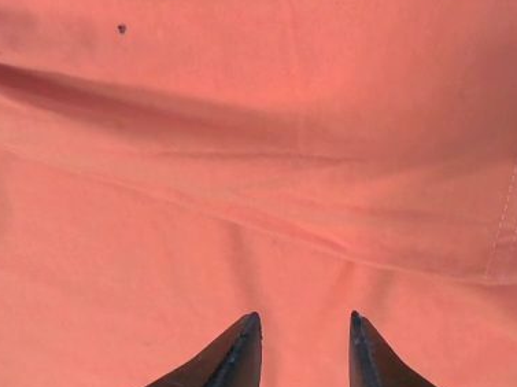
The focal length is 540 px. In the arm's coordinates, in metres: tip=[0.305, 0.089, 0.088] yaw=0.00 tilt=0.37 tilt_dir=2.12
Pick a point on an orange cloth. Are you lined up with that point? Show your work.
Orange cloth: at (148, 139)
Going straight down, the gripper lands at: (349, 204)
Error right in the image: about -0.081 m
Error up in the image: about 0.022 m
Image right, in the arm's axes = (cos(yaw), sin(yaw)) = (cos(0.00), sin(0.00)) = (1.000, 0.000)
Image up, in the arm's axes = (-sin(yaw), cos(yaw)) = (0.000, 1.000)
Move = error right * image right + error up * image up = -0.081 * (1.000, 0.000) + 0.022 * (0.000, 1.000) = (-0.081, 0.022) m
New position = tip + move = (0.305, 0.089) + (-0.081, 0.022) = (0.224, 0.111) m
Distance to move = sqrt((-0.081)^2 + 0.022^2) = 0.084 m
Lined up (within 0.02 m)? 0.084 >= 0.02, so no
